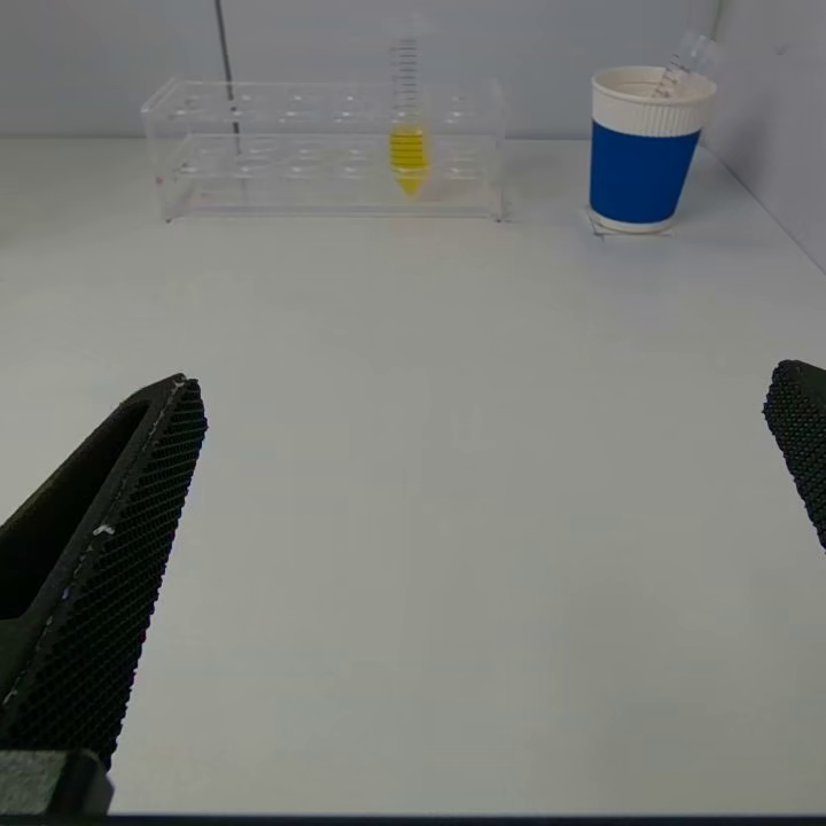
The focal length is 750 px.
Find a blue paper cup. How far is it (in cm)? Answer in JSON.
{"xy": [648, 127], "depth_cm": 45.4}
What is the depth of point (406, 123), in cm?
50.1
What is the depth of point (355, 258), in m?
0.471
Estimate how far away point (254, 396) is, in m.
0.358
